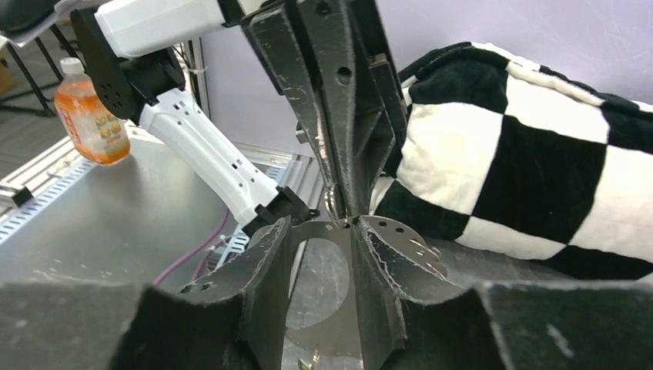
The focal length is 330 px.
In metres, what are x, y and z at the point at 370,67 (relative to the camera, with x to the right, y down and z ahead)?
(0.026, -0.068, 0.192)

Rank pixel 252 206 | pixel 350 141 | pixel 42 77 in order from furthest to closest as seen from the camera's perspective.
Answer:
pixel 42 77, pixel 252 206, pixel 350 141

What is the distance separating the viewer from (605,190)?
1.511 ft

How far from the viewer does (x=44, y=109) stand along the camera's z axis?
2.211 metres

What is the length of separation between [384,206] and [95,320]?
57.1cm

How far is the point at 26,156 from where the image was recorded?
184.9 cm

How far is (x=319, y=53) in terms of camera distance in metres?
0.169

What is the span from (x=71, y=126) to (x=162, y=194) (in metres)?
0.207

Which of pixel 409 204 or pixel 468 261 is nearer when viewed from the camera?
pixel 409 204

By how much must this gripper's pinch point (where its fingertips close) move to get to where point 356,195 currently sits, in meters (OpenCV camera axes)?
(0.018, -0.012, 0.021)

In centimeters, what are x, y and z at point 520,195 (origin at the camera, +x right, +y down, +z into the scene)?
(28.7, 1.4, 48.5)

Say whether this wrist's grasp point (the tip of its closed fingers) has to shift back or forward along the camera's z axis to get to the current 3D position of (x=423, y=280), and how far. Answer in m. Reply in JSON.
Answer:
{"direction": "back", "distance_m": 0.071}

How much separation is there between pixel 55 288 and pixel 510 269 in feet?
2.229

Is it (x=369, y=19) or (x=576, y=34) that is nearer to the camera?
(x=369, y=19)

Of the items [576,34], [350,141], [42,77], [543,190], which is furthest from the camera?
[42,77]

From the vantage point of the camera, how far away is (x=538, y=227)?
49.5 cm

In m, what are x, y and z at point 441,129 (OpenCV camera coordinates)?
(0.177, -0.085, 0.504)

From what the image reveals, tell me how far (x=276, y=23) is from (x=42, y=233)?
600 millimetres

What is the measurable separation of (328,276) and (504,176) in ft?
1.013

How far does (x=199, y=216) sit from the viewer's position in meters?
0.609

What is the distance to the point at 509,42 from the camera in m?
0.551

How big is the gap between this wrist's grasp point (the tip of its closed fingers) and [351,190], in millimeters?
30

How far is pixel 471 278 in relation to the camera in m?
0.571

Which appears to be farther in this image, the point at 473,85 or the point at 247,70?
the point at 247,70

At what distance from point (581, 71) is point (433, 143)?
29.6 centimetres

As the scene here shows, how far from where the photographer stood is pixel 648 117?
0.472 meters

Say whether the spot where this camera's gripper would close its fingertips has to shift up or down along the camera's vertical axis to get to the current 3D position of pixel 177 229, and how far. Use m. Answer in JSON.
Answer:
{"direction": "down", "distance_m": 0.059}
